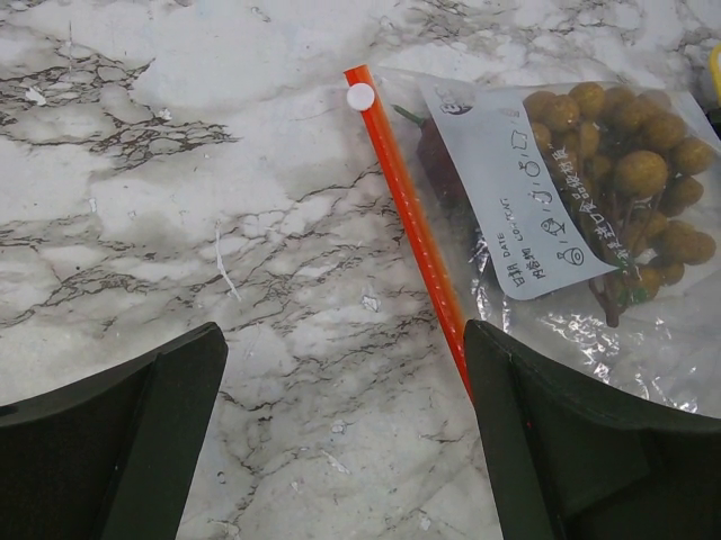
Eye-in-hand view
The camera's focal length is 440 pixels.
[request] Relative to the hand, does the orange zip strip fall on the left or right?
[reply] right
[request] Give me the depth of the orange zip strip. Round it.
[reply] approx. 9 inches
